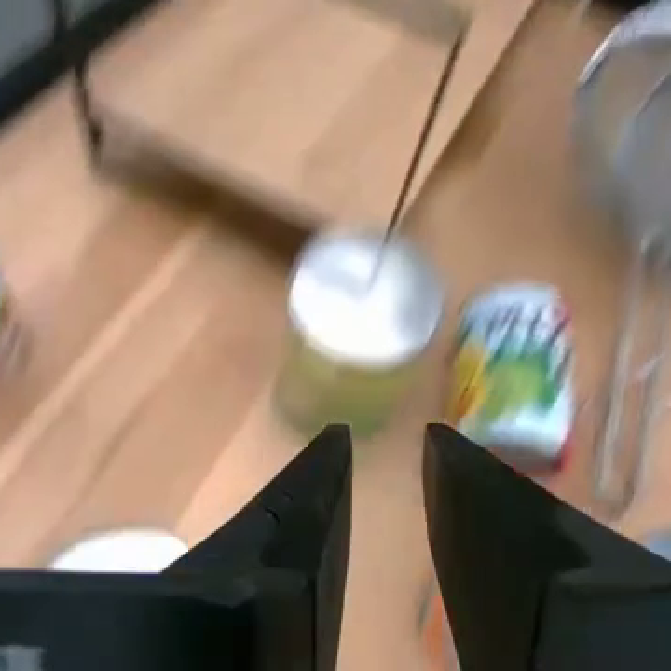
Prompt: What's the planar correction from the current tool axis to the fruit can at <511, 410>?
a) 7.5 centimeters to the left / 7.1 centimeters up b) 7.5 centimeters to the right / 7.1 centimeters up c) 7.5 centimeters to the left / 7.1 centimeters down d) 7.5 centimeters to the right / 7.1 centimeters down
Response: d

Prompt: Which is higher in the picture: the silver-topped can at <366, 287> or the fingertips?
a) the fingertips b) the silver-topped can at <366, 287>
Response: b

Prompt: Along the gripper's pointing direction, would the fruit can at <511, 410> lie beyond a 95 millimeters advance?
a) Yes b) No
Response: a

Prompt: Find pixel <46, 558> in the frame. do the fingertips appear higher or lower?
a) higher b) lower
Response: a

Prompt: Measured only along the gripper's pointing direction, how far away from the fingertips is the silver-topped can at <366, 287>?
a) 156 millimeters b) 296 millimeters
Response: a

